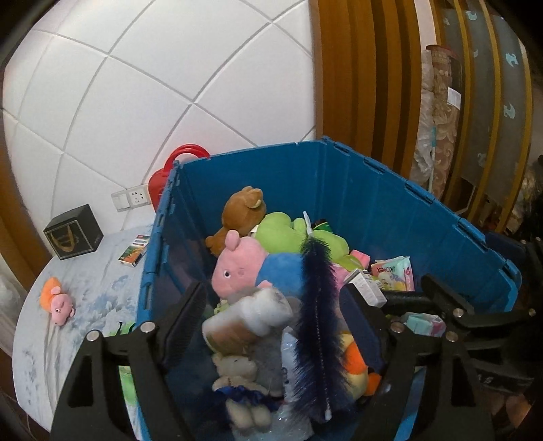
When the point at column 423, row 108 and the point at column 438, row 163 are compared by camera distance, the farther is the point at column 438, row 163.
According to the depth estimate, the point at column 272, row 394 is 169 mm from the camera.
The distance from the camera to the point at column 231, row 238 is 350 mm.
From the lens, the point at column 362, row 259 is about 407 mm away.
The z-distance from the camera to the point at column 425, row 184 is 836 mm.
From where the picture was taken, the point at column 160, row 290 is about 169 mm away.
